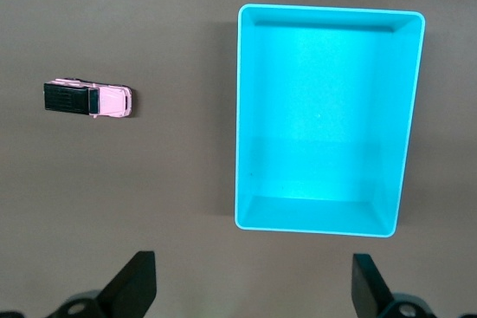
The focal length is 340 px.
the turquoise bin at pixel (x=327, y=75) left-right relation to gripper:
Right.
the turquoise bin camera distance:
0.531 metres.
